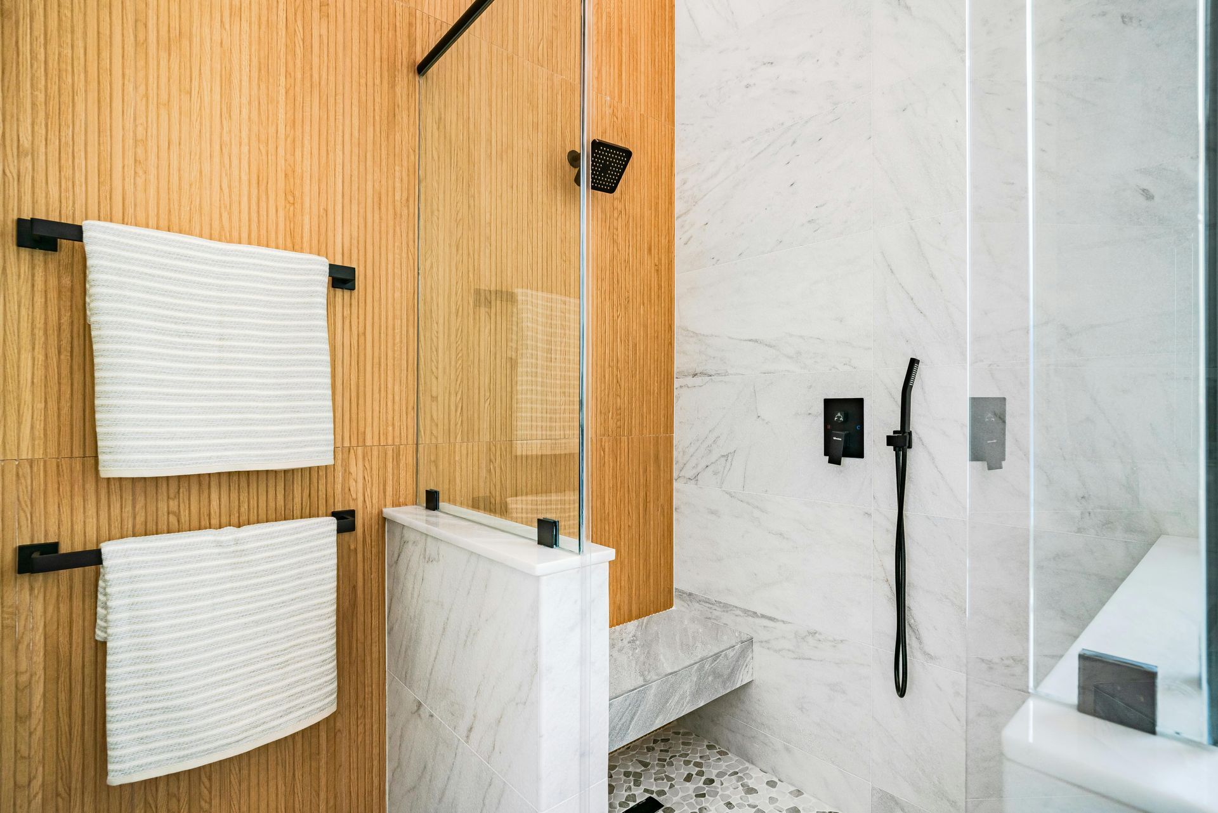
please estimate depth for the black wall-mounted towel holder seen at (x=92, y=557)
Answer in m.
~1.21 meters
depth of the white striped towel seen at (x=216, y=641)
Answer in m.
~1.24 meters
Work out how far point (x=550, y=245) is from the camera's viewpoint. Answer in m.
~1.23 meters
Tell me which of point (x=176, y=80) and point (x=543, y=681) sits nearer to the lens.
Point (x=543, y=681)
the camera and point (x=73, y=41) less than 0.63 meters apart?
Nope
